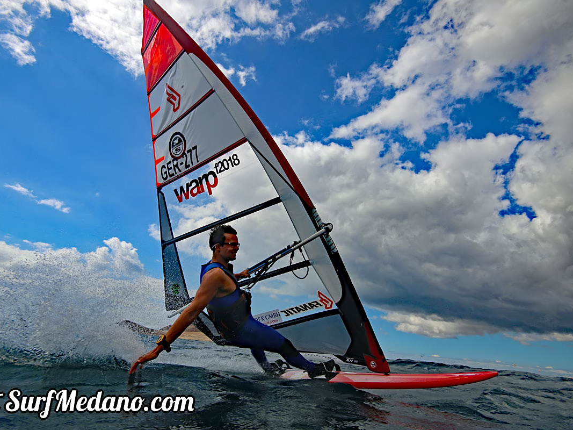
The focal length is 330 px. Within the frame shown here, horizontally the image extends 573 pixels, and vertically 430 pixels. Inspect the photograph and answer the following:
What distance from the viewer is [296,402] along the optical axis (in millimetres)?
2446

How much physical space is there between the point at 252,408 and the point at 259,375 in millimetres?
1641

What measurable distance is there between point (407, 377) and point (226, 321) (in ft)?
6.84

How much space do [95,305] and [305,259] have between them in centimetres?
237

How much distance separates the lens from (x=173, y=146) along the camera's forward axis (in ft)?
16.2

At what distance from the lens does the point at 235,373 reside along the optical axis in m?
3.61

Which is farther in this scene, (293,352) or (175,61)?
(175,61)

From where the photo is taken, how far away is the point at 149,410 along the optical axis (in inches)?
72.9

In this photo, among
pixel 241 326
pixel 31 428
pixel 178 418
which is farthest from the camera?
pixel 241 326

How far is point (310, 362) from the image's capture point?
359 centimetres

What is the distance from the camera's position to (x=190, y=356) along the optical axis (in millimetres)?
5163

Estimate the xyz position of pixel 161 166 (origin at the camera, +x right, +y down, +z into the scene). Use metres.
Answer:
(-2.02, -0.77, 5.16)

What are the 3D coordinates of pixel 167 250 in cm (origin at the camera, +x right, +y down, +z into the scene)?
(-183, 54, 492)

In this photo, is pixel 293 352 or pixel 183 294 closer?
pixel 293 352

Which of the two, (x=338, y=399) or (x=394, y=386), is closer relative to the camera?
(x=338, y=399)

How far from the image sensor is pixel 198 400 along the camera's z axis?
7.14 ft

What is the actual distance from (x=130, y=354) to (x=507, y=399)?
447cm

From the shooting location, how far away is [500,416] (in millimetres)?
3063

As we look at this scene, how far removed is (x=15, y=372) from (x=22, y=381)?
31cm

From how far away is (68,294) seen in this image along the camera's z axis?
3.34m

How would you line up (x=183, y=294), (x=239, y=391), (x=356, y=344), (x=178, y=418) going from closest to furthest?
1. (x=178, y=418)
2. (x=239, y=391)
3. (x=356, y=344)
4. (x=183, y=294)

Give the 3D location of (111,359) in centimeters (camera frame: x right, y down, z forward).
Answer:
(-166, 138, 303)

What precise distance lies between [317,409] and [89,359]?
2.13 m
